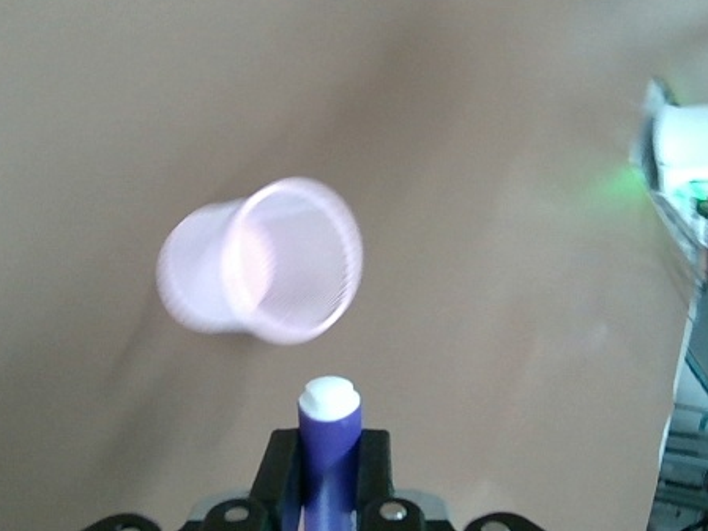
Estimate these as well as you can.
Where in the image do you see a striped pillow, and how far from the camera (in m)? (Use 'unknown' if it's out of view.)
unknown
How far is the spot at (581, 326) from the spot at (495, 516)?
The distance from the spot at (581, 326) to the spot at (495, 516) is 0.67m.
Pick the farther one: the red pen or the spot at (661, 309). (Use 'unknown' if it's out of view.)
unknown
Say the depth of the spot at (472, 345).
From the viewpoint of this photo, the spot at (472, 345) is 0.61m away.
